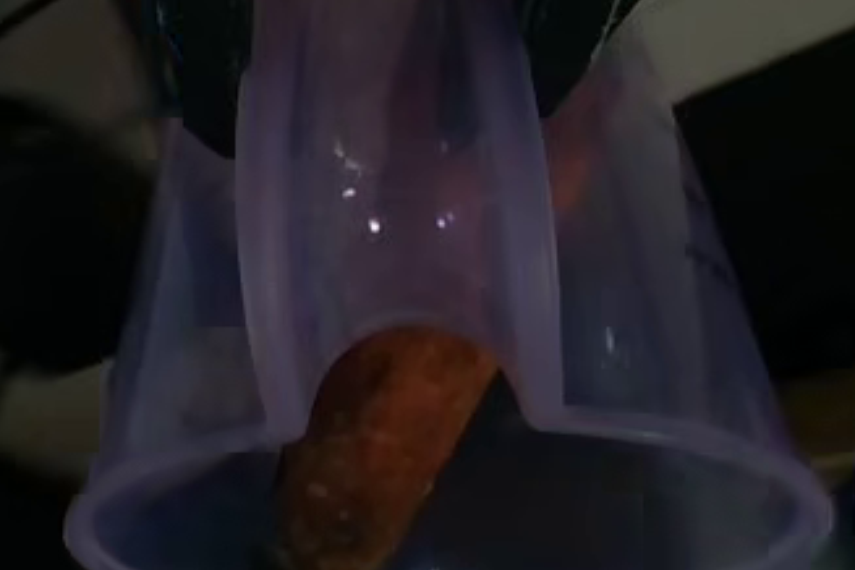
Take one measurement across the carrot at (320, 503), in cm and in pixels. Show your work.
Real span: about 1.7 cm
Edges: (279, 480), (397, 546)
Span in pixels = sqrt((397 - 279)^2 + (546 - 480)^2) = 135 px
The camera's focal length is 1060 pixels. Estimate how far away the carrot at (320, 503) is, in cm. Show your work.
Depth = focal length * real span / span in pixels = 1060 * 1.7 / 135 = 13.3 cm
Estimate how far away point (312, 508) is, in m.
0.124
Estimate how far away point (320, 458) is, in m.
0.122
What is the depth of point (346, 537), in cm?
12.4
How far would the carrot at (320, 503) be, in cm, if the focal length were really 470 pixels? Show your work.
Depth = focal length * real span / span in pixels = 470 * 1.7 / 135 = 5.9 cm
